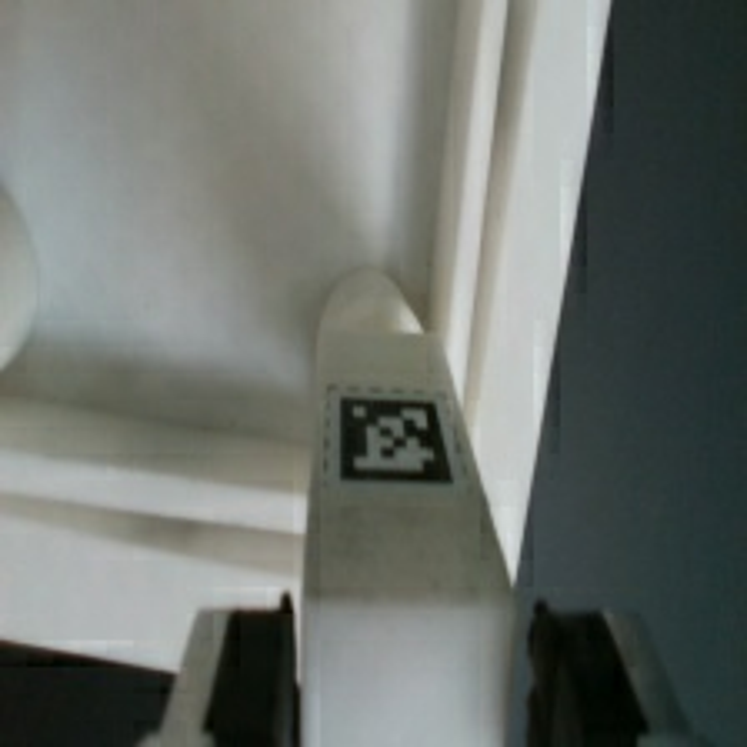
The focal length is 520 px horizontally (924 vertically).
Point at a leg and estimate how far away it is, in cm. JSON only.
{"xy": [401, 468], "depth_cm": 9.5}
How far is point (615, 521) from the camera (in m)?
0.20
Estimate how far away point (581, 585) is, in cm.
20.2
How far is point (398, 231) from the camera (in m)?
0.17
